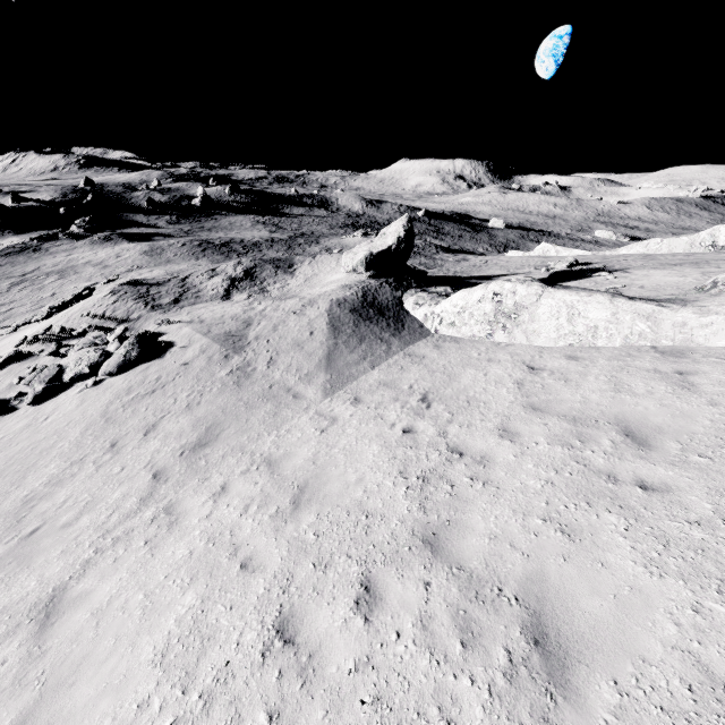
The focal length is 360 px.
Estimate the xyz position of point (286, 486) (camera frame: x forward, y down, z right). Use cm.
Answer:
(727, 249, -153)

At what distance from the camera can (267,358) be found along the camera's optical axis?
12977 mm

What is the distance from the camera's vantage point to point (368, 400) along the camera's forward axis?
397 inches

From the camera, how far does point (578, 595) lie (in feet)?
13.3

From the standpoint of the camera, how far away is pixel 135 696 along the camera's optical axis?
165 inches

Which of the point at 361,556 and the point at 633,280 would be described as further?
the point at 633,280

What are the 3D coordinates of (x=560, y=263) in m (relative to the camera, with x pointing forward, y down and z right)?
(26.62, -7.28, 14.52)

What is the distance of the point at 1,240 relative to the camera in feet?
159

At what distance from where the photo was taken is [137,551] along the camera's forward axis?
21.4 ft

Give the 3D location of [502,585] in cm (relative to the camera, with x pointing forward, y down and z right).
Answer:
(437, 268, 169)

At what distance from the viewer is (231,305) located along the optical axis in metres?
20.5

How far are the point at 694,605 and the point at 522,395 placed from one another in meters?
5.11

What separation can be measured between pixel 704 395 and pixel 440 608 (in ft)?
21.3

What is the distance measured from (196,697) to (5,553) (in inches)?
244

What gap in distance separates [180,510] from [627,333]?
11859mm

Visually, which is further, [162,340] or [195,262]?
[195,262]

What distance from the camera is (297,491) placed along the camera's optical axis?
7.05m

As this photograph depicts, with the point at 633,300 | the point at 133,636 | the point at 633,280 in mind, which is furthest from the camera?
the point at 633,280

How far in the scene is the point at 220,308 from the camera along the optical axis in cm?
1956

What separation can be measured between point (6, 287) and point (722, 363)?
1889 inches

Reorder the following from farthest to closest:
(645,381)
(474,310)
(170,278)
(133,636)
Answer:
1. (170,278)
2. (474,310)
3. (645,381)
4. (133,636)

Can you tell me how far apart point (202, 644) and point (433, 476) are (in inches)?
163

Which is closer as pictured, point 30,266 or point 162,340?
point 162,340
